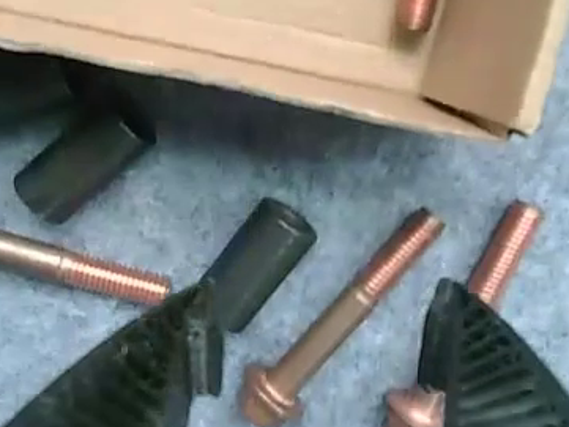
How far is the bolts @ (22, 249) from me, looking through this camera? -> 18.8 centimetres
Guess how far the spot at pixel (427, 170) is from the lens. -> 18.8 centimetres
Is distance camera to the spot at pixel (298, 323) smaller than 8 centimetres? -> no
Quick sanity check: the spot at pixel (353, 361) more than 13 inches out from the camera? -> no
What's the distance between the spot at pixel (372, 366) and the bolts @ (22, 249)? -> 10.1 centimetres
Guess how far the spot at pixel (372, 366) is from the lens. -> 20.4 centimetres
